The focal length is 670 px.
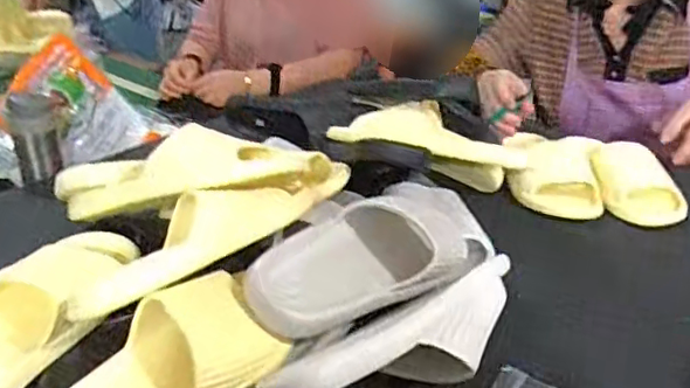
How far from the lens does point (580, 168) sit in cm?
89.6

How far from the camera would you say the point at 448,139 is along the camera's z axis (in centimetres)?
87.1

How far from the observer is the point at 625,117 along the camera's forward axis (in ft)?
3.77

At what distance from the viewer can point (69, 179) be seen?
0.68 metres

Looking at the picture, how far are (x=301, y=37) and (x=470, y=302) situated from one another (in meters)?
1.11

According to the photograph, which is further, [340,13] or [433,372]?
[340,13]

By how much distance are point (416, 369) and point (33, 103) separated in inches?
29.75

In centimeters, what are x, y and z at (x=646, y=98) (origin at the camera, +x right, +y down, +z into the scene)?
(50.6, -16.0, 112.6)

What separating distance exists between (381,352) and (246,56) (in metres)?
1.20

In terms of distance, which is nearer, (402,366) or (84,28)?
(402,366)

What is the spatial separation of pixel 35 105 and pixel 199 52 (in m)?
0.64

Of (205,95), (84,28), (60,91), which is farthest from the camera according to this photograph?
(84,28)

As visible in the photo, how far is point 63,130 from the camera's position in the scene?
3.415ft

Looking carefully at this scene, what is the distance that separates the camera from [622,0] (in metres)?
1.13

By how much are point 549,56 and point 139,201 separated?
874mm

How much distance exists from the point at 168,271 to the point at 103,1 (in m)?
1.70

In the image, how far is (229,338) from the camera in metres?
0.54

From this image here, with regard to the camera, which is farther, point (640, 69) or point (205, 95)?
point (205, 95)

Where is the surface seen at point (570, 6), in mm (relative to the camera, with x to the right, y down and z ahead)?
(394, -329, 1173)

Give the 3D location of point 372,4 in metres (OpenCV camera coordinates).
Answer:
(0.070, -0.484, 1.705)

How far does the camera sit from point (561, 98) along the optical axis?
1.21 meters

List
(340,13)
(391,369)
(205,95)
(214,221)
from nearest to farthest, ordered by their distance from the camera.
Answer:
1. (391,369)
2. (214,221)
3. (205,95)
4. (340,13)

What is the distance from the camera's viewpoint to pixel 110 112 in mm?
1096
